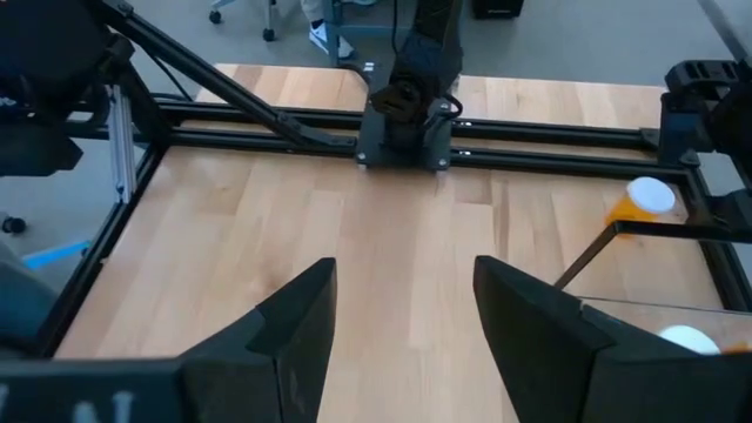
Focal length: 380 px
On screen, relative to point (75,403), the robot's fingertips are higher.
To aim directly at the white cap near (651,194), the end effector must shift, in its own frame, down.
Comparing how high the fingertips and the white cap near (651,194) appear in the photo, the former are lower.
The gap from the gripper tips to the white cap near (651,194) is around 0.419 m.
